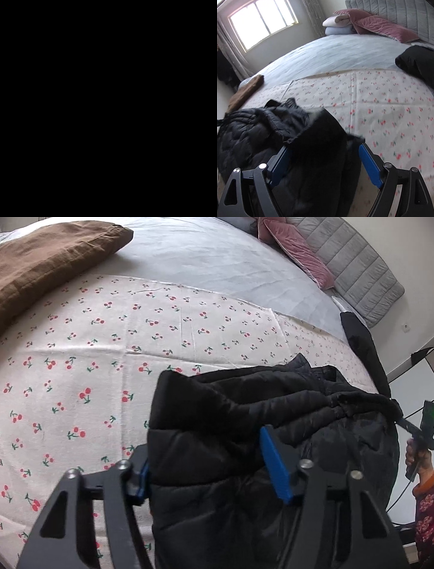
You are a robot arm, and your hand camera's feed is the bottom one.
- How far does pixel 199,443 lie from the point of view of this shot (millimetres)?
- Its depth is about 104 mm.
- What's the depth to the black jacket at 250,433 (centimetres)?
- Roughly 13.1 cm from the viewpoint.
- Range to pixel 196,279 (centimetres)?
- 32.8 cm, roughly.
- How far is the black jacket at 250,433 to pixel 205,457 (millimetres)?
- I get 43 mm.
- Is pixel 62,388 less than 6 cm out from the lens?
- no
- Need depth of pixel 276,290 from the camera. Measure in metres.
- Around 0.491 m.
